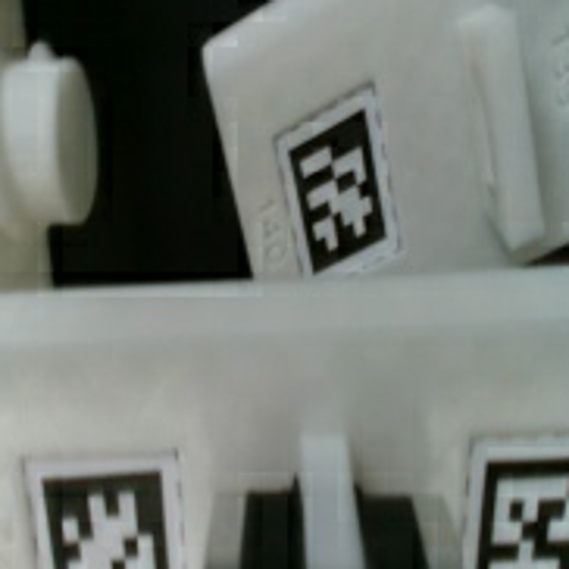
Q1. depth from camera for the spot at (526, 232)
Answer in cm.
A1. 10.6

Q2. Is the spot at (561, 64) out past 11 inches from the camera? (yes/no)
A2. no

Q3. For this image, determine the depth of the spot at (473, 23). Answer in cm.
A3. 10.9

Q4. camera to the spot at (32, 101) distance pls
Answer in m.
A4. 0.102

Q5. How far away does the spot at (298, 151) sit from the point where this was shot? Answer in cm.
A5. 12.3

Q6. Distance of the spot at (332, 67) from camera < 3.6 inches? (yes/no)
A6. no

